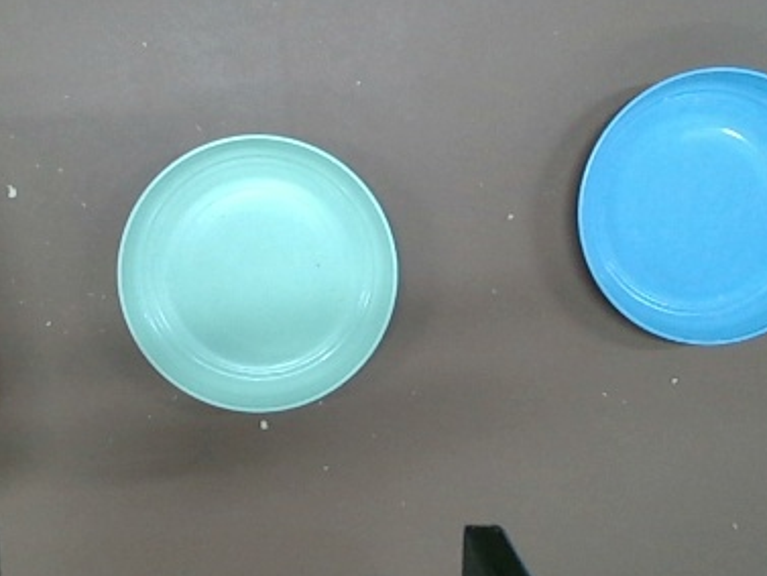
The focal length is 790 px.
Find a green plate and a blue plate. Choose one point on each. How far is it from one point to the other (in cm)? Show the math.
Green plate: at (257, 255), depth ≈ 57.7 cm
Blue plate: at (717, 194), depth ≈ 57.3 cm
Gap across the image ≈ 33.9 cm
Depth gap = 57.7 - 57.3 = 0.4 cm
Distance = sqrt(gap across the image^2 + depth gap^2) = sqrt(33.9^2 + 0.4^2) = 33.9 cm
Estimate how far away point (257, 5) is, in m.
0.57
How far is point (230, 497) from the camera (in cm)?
60.4
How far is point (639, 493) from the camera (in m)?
0.60
